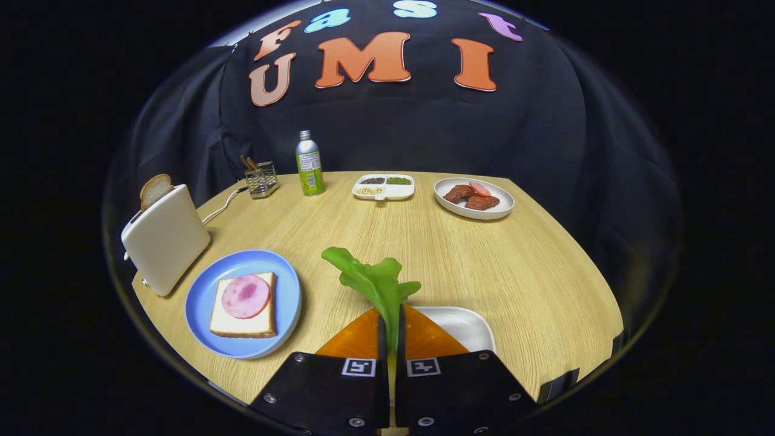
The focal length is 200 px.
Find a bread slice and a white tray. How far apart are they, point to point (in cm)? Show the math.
Bread slice: pixel (259, 324), depth ≈ 15.1 cm
White tray: pixel (394, 191), depth ≈ 49.9 cm
Offset across the image ≈ 26.6 cm
Depth offset = 49.9 − 15.1 = 34.8 cm
Total distance = √(offset across the image² + depth offset²) = √(26.6² + 34.8²) = 43.8 cm
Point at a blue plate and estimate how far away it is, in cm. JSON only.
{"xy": [251, 261], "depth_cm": 24.8}
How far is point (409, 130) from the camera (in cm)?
64.0
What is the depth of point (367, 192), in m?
0.499
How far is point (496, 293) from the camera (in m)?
0.221
